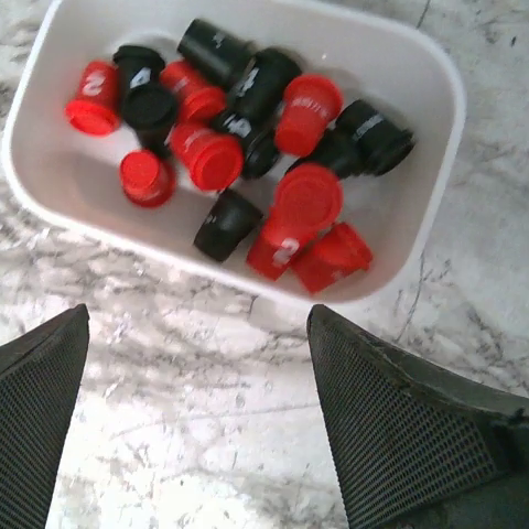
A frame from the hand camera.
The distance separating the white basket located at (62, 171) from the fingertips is 20.0 cm.
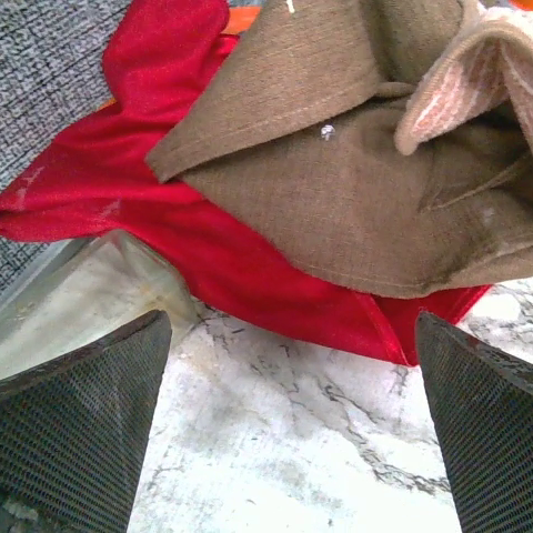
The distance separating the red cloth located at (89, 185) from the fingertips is 16.5 cm.
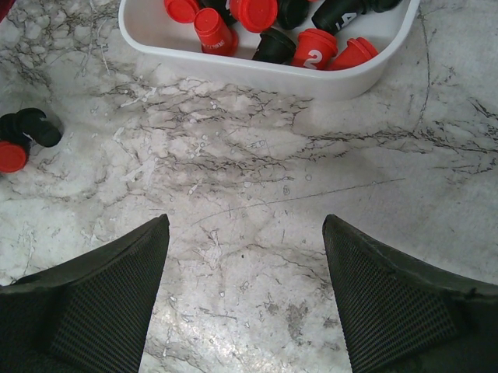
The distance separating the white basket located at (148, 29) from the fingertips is 25.1 cm.
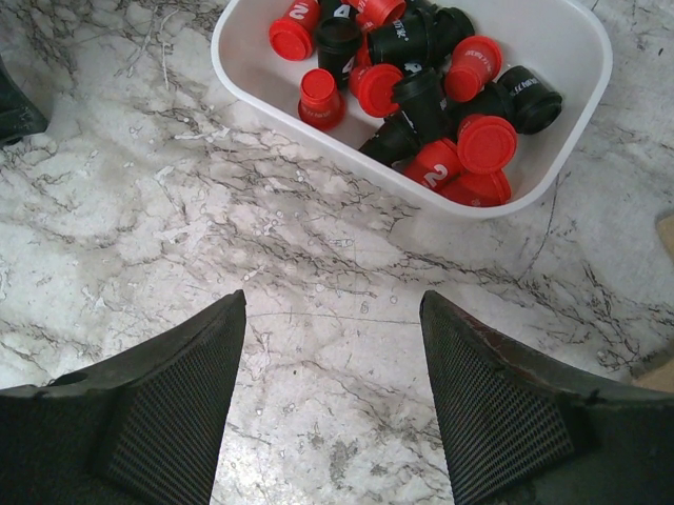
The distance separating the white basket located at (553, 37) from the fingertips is 26.3 cm.
